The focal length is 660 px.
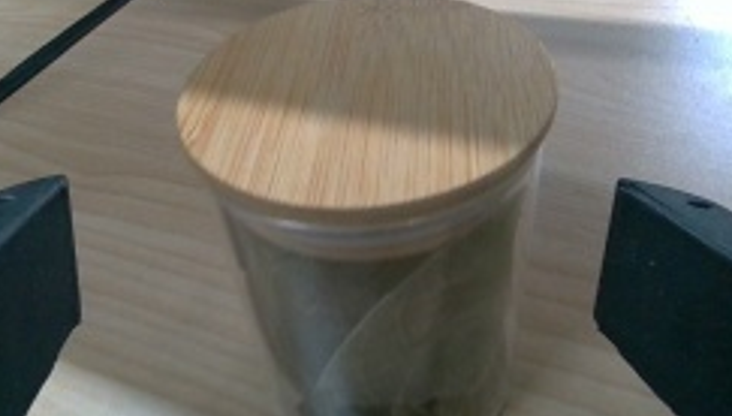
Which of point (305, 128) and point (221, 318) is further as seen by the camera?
point (221, 318)

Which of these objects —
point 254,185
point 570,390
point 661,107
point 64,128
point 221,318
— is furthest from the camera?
point 64,128

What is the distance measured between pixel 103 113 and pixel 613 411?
0.728 feet

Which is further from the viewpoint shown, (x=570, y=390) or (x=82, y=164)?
(x=82, y=164)

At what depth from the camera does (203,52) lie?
30.2cm

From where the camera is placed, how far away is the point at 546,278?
0.192m

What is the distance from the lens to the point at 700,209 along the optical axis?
0.090m

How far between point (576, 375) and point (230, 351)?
89 millimetres

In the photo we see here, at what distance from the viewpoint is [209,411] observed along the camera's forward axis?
0.168 metres

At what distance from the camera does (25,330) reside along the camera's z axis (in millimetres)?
77

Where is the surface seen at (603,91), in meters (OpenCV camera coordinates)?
(0.086, -0.043, 0.253)

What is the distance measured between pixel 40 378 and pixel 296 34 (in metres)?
0.083

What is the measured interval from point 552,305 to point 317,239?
4.00 inches

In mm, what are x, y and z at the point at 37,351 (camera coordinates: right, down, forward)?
(-42, 19, 81)

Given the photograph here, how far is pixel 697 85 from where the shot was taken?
0.251 meters

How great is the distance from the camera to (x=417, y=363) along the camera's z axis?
0.130m

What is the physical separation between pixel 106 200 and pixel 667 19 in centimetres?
23.8

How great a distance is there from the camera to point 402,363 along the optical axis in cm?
13.0

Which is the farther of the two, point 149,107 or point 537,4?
point 537,4

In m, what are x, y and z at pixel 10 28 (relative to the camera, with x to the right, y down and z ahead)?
(-0.203, -0.102, 0.346)

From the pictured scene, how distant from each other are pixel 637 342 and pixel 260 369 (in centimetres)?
10.7

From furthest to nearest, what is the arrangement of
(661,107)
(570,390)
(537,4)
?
(537,4), (661,107), (570,390)

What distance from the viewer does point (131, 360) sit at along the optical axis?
18.1 cm
